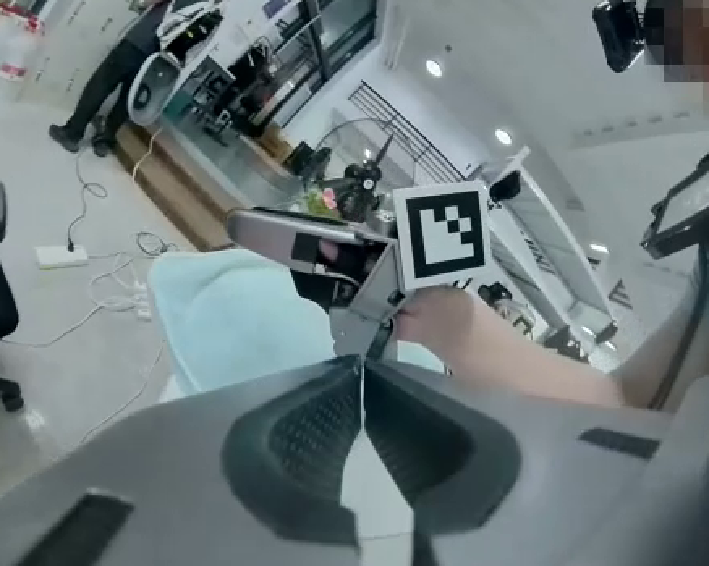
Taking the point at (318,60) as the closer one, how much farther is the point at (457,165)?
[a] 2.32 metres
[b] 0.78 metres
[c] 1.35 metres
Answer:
a
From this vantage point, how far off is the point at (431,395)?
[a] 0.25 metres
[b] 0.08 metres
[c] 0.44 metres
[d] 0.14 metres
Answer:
b
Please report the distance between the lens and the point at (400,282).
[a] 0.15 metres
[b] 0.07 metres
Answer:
a
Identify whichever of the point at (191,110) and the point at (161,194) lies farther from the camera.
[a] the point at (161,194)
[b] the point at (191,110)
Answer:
b
